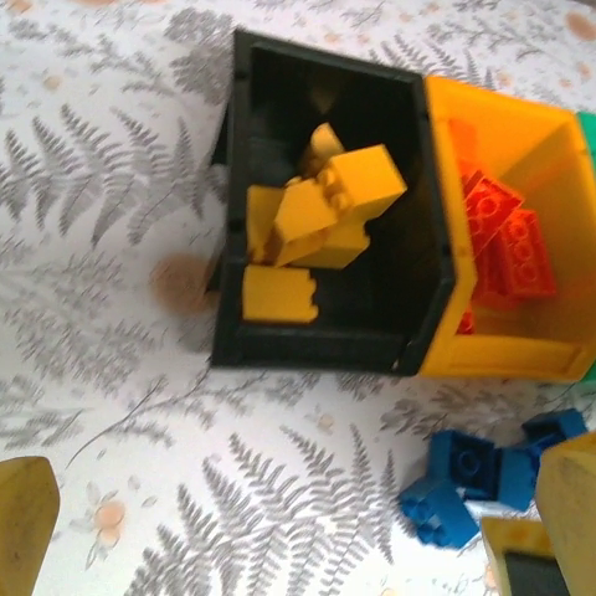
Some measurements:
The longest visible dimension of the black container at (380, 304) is 7 in.
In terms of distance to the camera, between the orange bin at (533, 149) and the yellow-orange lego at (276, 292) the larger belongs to the orange bin.
